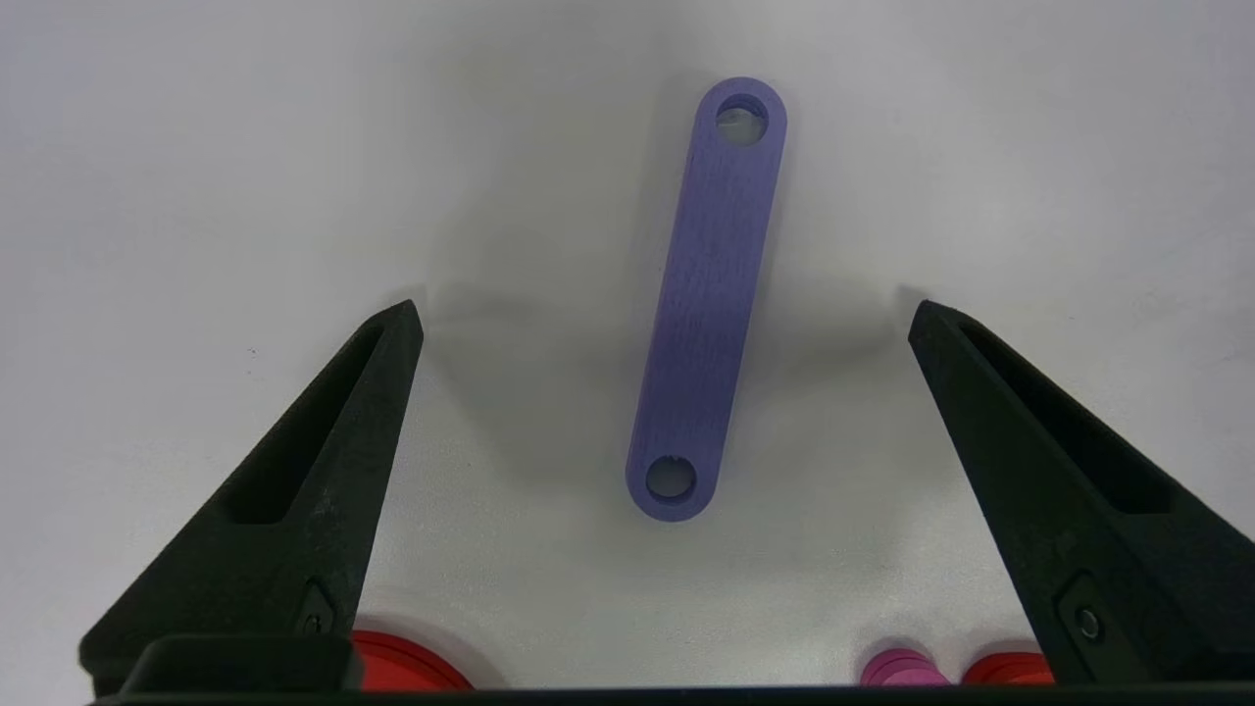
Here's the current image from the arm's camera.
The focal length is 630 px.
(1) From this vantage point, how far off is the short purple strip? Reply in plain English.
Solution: The z-distance from the camera to the short purple strip is 0.123 m.
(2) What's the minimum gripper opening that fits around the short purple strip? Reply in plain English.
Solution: The true width of the short purple strip is 0.018 m.
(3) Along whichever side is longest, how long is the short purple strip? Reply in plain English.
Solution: The span of the short purple strip along its longest direction is 0.088 m.
